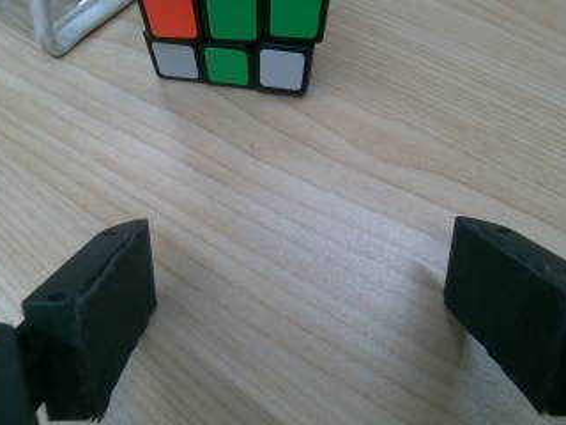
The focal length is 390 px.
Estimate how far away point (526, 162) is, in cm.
12.4
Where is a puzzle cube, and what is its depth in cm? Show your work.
Position in the image: (237, 43)
Endpoints: (149, 47), (313, 47)
Size in the image = 313 - 149 = 164 px
Real size ≈ 5.4 cm
Depth = focal length · real size / size in the image = 390 · 5.4 / 164 = 12.8 cm
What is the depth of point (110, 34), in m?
0.155
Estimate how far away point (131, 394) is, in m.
0.091
